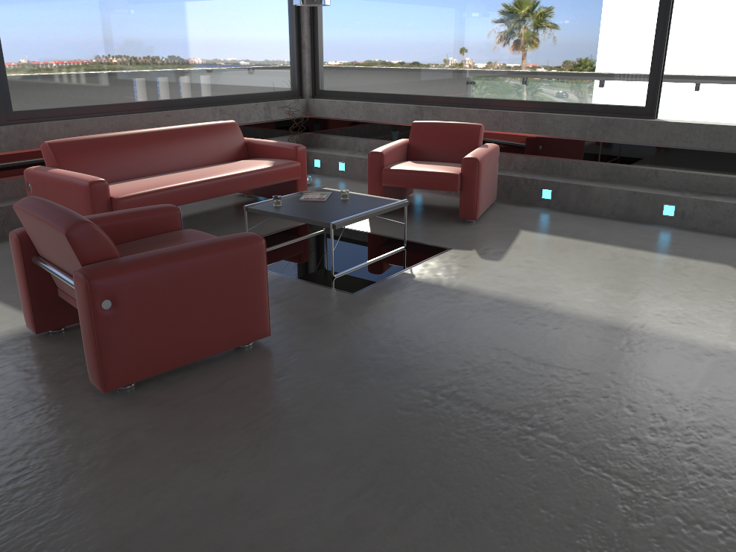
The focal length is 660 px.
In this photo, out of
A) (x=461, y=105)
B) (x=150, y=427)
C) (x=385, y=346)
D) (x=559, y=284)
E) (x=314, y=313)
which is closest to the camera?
(x=150, y=427)

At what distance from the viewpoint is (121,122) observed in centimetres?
714

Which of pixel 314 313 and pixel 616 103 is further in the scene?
pixel 616 103

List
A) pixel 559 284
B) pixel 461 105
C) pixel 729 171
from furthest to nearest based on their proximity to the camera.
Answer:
1. pixel 461 105
2. pixel 729 171
3. pixel 559 284

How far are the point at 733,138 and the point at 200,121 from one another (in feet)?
19.1

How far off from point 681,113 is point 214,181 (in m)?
6.32

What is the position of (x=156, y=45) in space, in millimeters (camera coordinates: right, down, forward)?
(-2389, -2595, 7458)

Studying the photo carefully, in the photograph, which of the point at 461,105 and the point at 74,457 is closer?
the point at 74,457

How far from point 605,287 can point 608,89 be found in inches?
125

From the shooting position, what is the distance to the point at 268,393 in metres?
3.39

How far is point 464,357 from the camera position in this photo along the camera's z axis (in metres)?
3.78

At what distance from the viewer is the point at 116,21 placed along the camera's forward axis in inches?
276

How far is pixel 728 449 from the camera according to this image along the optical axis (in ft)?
9.58

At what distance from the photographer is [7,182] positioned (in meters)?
6.31

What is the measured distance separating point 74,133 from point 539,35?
201 inches

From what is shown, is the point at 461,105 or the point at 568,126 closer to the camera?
the point at 568,126

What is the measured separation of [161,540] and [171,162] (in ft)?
16.2

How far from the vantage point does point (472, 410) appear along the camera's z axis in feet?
10.6

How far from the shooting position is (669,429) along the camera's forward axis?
3071 millimetres

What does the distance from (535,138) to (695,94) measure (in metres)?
2.72

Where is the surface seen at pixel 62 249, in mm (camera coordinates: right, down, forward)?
(-1564, -133, 3384)

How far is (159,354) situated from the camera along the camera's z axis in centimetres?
345

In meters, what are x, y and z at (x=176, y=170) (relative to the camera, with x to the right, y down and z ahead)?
(-1.95, -1.07, 6.74)
